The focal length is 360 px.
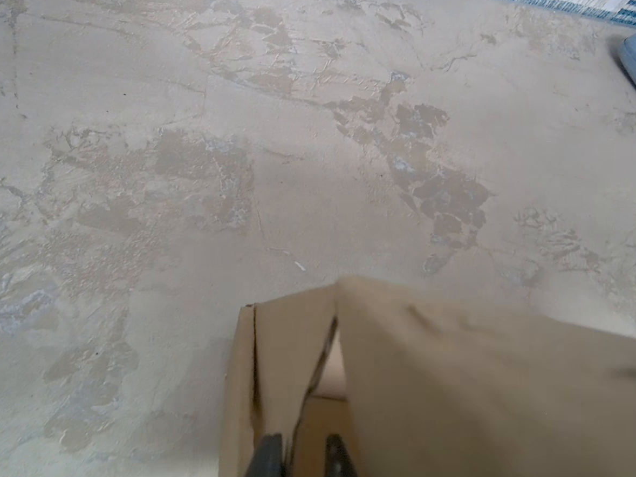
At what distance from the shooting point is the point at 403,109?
0.365 meters

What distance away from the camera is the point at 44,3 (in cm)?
28.6

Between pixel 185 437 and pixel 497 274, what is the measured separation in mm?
274

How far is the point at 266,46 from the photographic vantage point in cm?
34.0

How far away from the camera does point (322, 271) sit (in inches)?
10.74

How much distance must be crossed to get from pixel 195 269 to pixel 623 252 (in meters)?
0.422

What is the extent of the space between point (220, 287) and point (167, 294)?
0.034m

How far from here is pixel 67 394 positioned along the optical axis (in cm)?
19.6

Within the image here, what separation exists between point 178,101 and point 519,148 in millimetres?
343

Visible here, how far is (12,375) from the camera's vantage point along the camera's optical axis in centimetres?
19.2

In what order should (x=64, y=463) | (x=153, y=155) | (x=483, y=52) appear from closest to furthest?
(x=64, y=463), (x=153, y=155), (x=483, y=52)

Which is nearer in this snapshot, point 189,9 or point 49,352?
point 49,352

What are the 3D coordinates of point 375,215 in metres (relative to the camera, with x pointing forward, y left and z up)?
(0.307, -0.046, 0.018)

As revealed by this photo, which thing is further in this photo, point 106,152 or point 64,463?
point 106,152

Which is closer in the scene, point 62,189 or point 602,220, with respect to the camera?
point 62,189

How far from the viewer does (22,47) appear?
0.266m

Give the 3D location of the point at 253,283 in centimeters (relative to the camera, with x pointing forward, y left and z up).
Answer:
(25.3, 4.6, -3.0)

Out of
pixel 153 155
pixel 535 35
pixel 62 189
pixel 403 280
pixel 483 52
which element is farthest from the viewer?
pixel 535 35

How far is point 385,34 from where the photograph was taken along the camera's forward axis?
400mm

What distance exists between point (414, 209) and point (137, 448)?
26.1cm

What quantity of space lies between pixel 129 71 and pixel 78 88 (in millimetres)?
40

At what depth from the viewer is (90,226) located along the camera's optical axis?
23.3 cm

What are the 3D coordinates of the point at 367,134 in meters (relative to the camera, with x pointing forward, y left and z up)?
(0.338, -0.044, 0.089)
